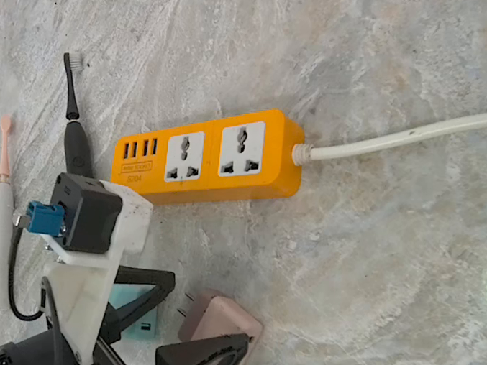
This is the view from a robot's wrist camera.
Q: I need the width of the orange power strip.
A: 5.5 cm
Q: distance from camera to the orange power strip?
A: 34.6 cm
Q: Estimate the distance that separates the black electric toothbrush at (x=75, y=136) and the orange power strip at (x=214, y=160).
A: 18.4 cm
